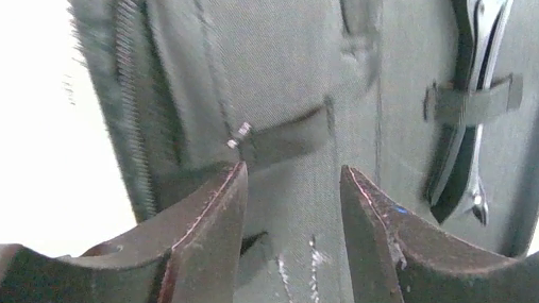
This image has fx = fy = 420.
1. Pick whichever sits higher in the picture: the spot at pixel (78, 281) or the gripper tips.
the gripper tips
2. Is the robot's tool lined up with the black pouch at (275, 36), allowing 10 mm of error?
no
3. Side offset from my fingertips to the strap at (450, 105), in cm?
7.1 right
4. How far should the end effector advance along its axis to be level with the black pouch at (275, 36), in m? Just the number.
0.046
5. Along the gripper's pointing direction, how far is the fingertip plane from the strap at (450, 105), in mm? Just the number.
46
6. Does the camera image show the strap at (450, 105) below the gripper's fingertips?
no
